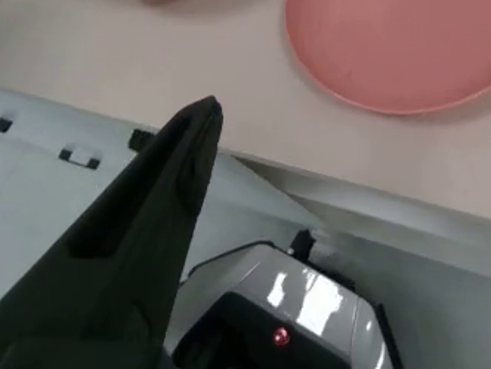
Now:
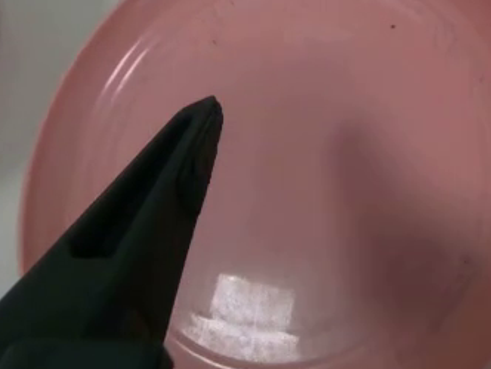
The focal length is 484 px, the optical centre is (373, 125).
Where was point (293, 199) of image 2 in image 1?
[425, 18]
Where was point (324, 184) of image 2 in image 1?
[442, 13]
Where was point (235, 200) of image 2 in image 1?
[395, 17]
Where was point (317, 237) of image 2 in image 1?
[437, 34]
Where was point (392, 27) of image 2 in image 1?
out of view
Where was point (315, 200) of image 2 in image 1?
[437, 19]
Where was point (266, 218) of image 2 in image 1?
[411, 25]
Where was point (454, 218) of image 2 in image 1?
out of view
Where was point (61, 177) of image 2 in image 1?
out of view
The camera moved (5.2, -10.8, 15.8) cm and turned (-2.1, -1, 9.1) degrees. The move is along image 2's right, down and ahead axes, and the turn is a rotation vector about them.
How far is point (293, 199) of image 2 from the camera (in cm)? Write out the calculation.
Match in image 1: (425, 18)
Lens distortion: small
Corrected for the turn = (425, 18) rotated by (2.1, 1, -9.1) degrees = (415, -9)
Disparity in y = -9 - 199 = -208 px
Pixels from centre = -9 - 125 = -134 px
Depth = (focal length * move down - pixels from centre * move ahead) / disparity = (484 * (-10.8) - (-134) * 15.8) / (-208) = (-5227.2 - (-2117.2)) / (-208) = -3110 / (-208) = 15.0 cm
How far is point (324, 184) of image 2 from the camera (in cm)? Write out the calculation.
Match in image 1: (442, 13)
Lens distortion: small
Corrected for the turn = (442, 13) rotated by (2.1, 1, -9.1) degrees = (431, -16)
Disparity in y = -16 - 184 = -200 px
Pixels from centre = -16 - 125 = -141 px
Depth = (focal length * move down - pixels from centre * move ahead) / disparity = (484 * (-10.8) - (-141) * 15.8) / (-200) = (-5227.2 - (-2227.8)) / (-200) = -2999.4 / (-200) = 15.0 cm
